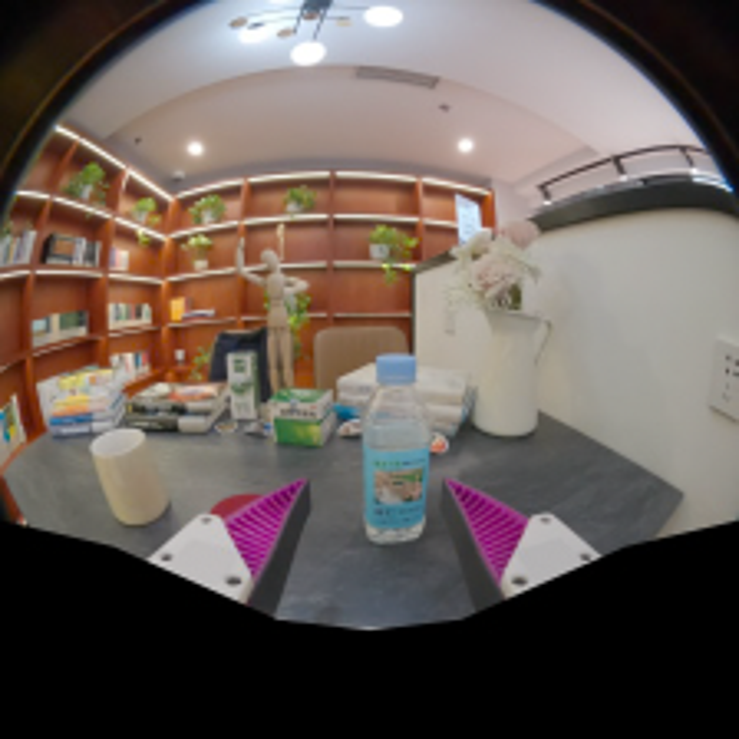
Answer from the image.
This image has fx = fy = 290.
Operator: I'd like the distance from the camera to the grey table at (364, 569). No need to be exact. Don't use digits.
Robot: Twenty-two centimetres.
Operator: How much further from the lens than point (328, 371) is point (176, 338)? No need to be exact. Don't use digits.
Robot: One hundred twenty-six centimetres.
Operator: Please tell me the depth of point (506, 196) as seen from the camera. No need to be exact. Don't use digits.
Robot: Two hundred seventy-three centimetres.
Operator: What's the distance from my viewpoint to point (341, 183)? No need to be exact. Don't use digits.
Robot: Two hundred thirty-nine centimetres.
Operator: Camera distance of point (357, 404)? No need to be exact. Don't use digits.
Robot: Fifty-seven centimetres.
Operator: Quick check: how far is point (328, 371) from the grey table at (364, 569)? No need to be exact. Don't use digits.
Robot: Eighty-seven centimetres.
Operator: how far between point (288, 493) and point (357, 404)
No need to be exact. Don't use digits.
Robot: Forty-five centimetres.
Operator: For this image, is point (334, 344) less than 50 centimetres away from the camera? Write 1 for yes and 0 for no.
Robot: 0
